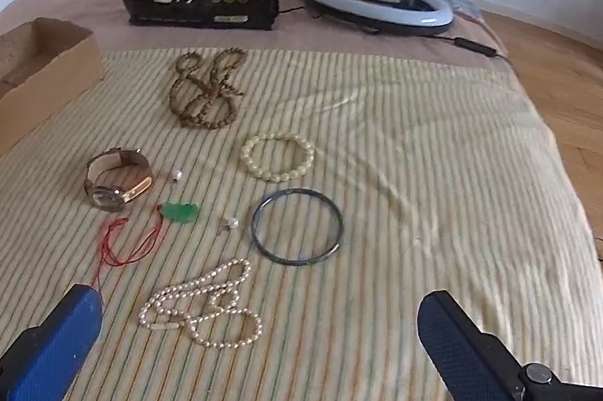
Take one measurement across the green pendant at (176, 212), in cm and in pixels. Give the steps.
Actual size: about 3.1 cm
Opposite edges: (160, 212), (199, 212)
Size in the image = 199 - 160 = 39 px
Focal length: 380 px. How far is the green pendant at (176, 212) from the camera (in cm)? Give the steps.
Distance from the camera = focal length * actual size / size in the image = 380 * 3.1 / 39 = 30.2 cm
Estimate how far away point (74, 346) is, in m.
0.09
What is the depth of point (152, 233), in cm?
28.2
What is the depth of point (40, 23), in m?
0.46
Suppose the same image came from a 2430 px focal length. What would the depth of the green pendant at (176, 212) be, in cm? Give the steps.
Distance from the camera = focal length * actual size / size in the image = 2430 * 3.1 / 39 = 193.2 cm
